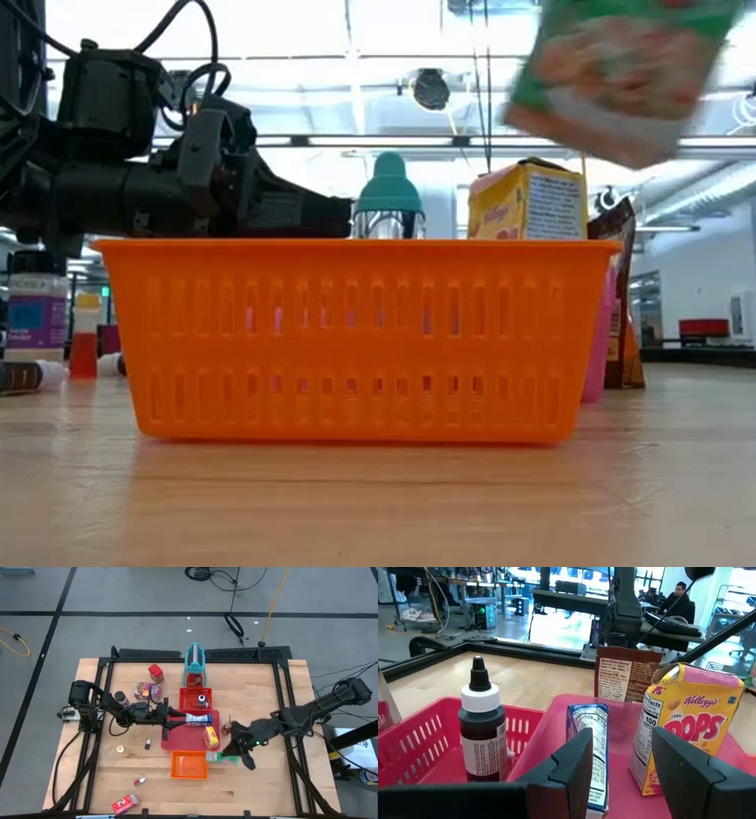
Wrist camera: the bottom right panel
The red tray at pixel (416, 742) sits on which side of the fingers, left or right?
Relative to the end effector, the red tray at pixel (416, 742) falls on the left.
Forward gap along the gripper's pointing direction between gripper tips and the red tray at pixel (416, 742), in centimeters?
The fingertips would draw level with the red tray at pixel (416, 742) after a forward move of 7.6 cm.
